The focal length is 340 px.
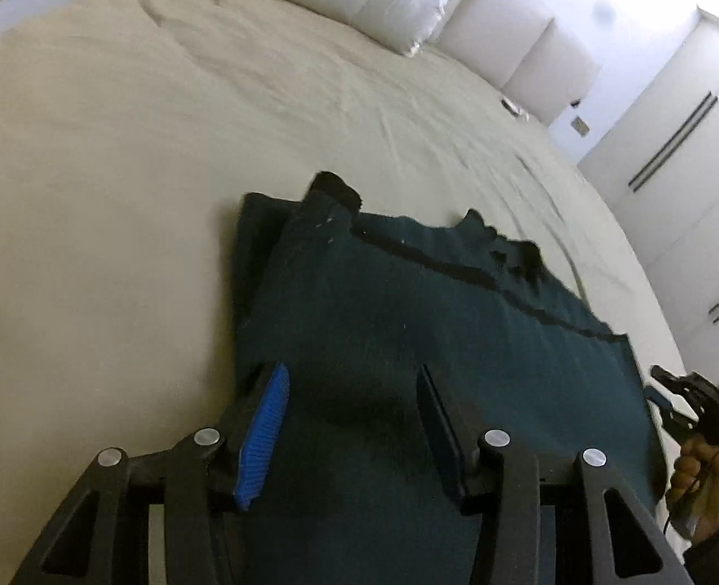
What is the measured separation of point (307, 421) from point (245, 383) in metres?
0.027

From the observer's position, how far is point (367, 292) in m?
0.168

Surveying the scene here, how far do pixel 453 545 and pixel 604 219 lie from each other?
104.2 cm

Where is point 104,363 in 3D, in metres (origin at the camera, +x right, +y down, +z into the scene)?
(-0.090, 0.025, 0.096)

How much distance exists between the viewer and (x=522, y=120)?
1.130 meters

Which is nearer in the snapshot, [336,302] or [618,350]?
[336,302]

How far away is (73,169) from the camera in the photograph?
123mm

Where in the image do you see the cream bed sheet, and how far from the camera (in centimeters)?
(111,175), 13.6 centimeters

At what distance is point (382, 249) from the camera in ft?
0.637

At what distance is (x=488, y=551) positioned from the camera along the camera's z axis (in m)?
0.044

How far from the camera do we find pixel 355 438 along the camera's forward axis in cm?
12.1

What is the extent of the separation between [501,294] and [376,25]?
31.31 inches

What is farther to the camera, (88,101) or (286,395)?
(88,101)

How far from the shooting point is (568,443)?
180mm

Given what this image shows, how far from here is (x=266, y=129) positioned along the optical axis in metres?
0.228

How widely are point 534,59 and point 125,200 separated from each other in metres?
1.797

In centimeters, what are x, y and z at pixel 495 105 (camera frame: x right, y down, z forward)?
(46.1, -62.7, 97.3)

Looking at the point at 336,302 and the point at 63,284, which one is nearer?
the point at 63,284
